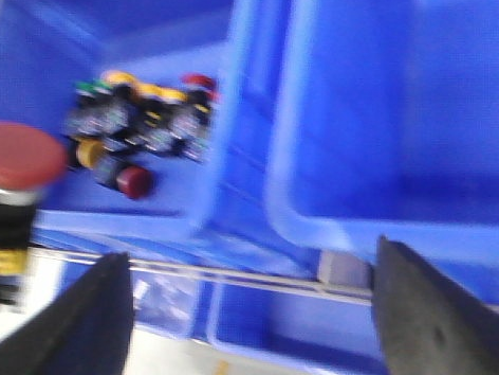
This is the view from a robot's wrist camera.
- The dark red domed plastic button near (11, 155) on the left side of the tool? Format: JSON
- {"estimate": true}
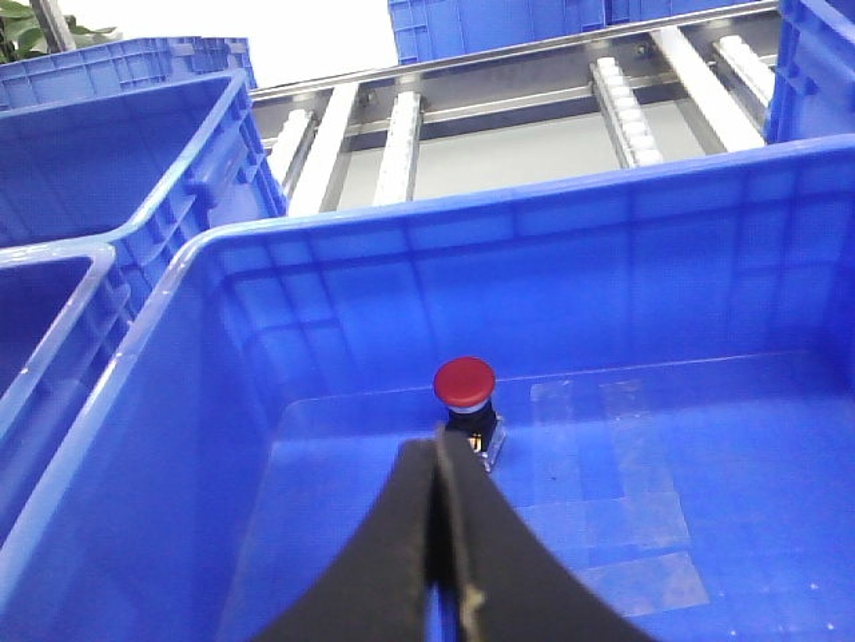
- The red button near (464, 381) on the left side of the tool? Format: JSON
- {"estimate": false}
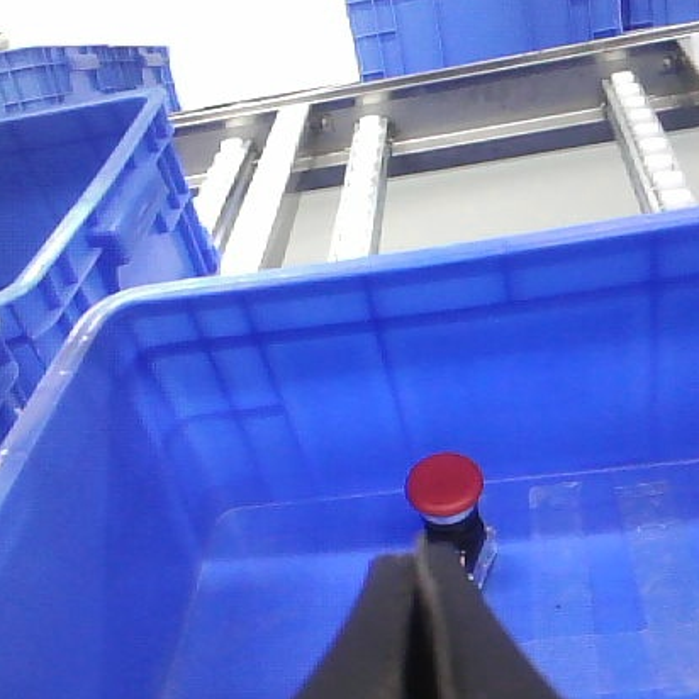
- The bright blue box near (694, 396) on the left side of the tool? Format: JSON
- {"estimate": false}
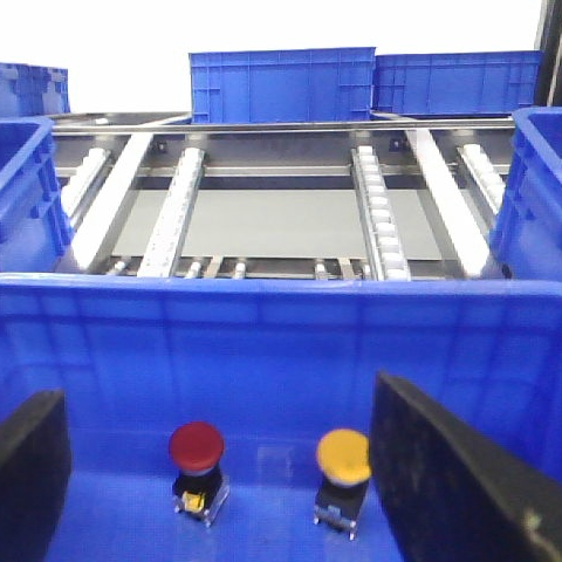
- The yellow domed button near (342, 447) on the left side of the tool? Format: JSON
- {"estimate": false}
